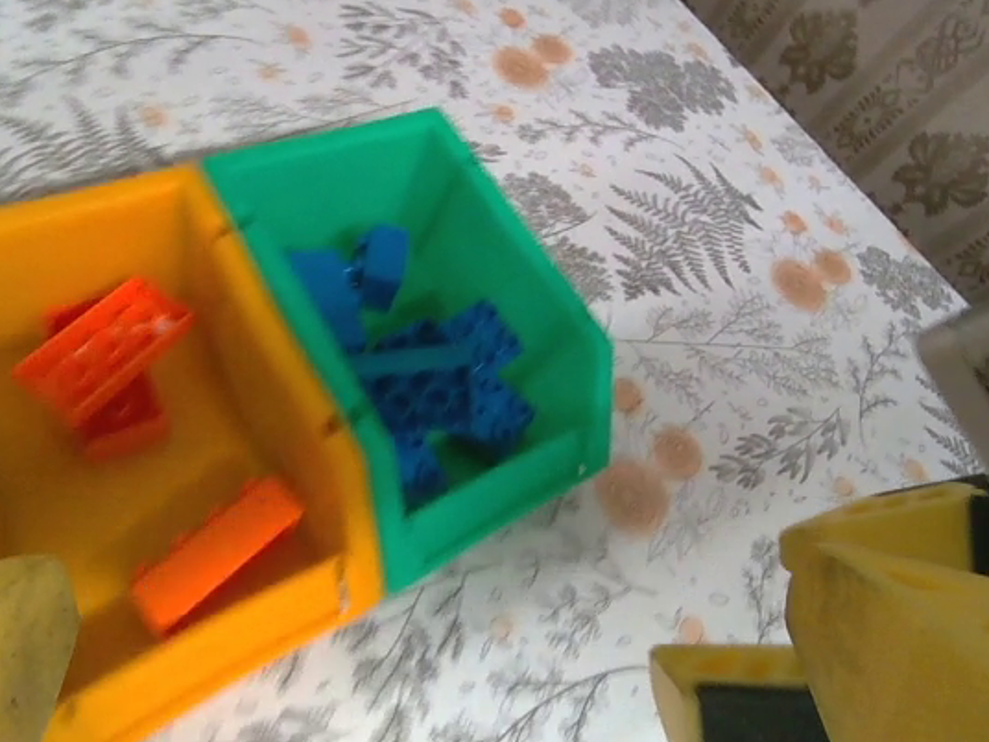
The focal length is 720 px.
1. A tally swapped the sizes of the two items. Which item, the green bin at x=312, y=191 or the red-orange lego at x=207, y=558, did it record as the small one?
the green bin
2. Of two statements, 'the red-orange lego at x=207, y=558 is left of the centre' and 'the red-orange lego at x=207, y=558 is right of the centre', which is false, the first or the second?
the second
